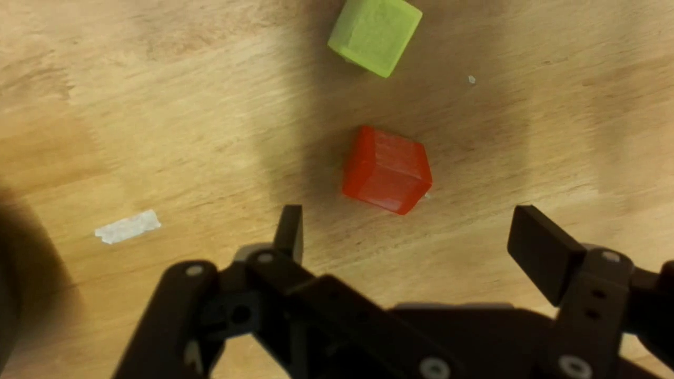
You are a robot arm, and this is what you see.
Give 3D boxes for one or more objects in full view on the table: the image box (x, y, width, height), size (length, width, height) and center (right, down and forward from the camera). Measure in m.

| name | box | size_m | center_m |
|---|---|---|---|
| red cube | [342, 126, 90, 89] | [0.039, 0.032, 0.043] | [0.025, -0.012, 0.204] |

